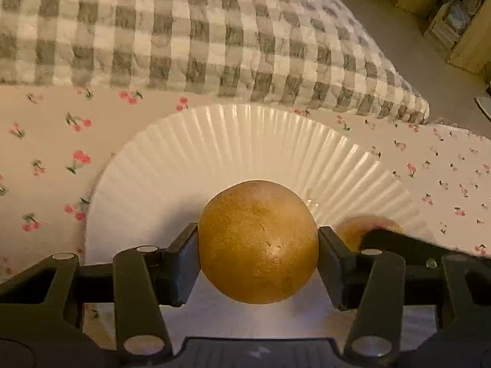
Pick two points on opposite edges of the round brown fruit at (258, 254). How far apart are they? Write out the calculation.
Physical size ≈ 4.7 cm
Edges: (255, 180), (260, 303)
Size in pixels = sqrt((260 - 255)^2 + (303 - 180)^2) = 123 px
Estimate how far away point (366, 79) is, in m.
0.37
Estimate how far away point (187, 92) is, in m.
0.30
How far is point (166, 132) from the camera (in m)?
0.22
